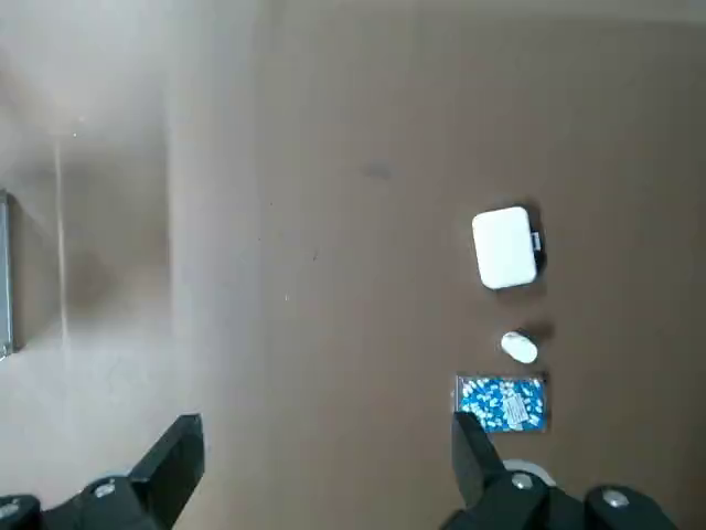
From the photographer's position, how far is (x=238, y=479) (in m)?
0.651

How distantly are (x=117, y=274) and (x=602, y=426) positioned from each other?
766 millimetres

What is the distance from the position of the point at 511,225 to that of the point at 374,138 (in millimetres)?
230

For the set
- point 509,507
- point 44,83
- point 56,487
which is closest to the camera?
point 509,507

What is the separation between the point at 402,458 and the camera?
0.650 metres

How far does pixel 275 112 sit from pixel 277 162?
72mm

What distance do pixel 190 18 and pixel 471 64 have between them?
40.6cm

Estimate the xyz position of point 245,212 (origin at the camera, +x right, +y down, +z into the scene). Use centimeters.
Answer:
(-15.9, -7.9, 62.2)

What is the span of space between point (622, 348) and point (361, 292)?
0.404 metres

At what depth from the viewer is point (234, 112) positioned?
612 millimetres

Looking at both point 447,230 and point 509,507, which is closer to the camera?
point 509,507

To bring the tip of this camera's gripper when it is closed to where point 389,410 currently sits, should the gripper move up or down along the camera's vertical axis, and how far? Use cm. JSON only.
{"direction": "down", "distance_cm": 16.2}

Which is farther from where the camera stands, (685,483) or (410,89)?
(685,483)

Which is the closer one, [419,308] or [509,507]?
[509,507]

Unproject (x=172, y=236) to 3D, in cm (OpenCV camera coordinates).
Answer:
(-26.6, -4.4, 62.4)

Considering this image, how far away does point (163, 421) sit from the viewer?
2.113ft

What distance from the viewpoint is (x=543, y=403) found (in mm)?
636

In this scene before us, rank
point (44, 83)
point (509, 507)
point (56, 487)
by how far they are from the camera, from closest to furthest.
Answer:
1. point (509, 507)
2. point (44, 83)
3. point (56, 487)

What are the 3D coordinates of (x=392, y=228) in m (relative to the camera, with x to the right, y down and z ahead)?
(0.055, -0.057, 0.624)

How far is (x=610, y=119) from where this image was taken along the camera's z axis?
0.614 metres

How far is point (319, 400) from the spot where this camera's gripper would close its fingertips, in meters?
0.510

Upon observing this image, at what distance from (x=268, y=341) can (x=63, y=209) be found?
1.172 feet

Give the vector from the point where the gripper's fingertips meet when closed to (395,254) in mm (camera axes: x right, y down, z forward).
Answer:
(69, -73, 472)

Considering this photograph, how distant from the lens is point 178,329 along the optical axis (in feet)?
2.080

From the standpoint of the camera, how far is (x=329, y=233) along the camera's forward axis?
0.625 meters

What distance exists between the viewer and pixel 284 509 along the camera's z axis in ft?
2.148

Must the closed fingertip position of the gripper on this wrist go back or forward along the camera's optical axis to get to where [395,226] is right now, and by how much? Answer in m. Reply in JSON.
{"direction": "forward", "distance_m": 0.469}
